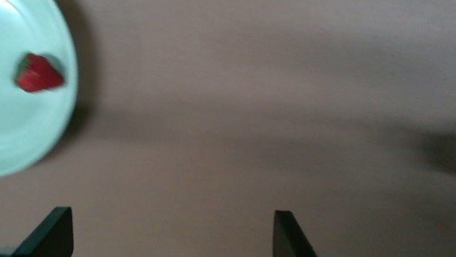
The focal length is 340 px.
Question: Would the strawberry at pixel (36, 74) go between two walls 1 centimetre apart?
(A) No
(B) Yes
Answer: (A) No

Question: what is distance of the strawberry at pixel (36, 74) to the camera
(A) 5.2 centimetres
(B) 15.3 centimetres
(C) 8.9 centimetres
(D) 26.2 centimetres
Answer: (D) 26.2 centimetres

